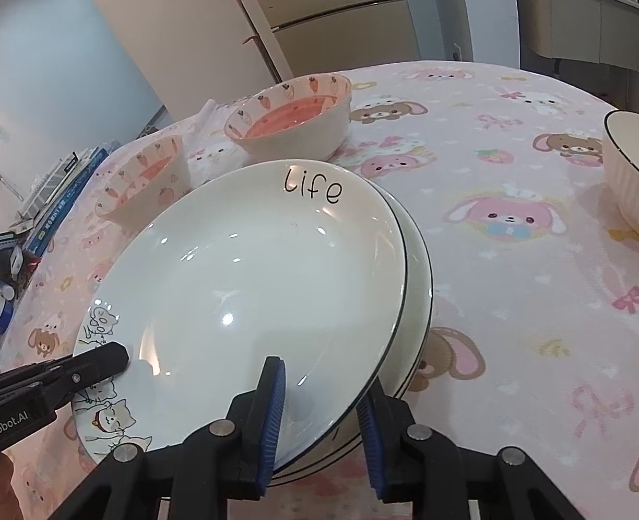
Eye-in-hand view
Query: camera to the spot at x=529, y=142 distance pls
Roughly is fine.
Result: 23 centimeters
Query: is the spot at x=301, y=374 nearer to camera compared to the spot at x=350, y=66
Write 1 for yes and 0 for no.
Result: 1
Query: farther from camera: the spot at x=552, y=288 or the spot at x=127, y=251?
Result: The spot at x=127, y=251
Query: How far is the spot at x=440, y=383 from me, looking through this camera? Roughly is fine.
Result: 15 centimeters
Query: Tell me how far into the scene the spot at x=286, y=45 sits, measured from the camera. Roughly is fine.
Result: 103 centimeters
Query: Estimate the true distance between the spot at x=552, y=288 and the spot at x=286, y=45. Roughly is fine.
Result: 124 centimeters
